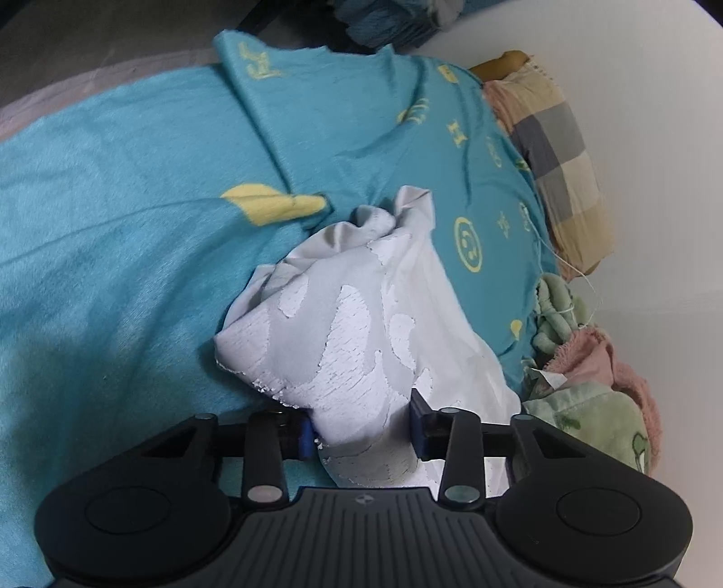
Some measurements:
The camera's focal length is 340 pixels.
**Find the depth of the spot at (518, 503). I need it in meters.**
I'd estimate 0.054 meters.

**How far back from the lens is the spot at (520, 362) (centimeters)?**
56.9 centimeters or so.

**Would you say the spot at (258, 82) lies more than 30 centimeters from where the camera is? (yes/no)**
No

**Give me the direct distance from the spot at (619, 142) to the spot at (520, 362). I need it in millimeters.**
I'd say 967 millimeters.

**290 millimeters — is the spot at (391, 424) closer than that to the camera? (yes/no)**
Yes

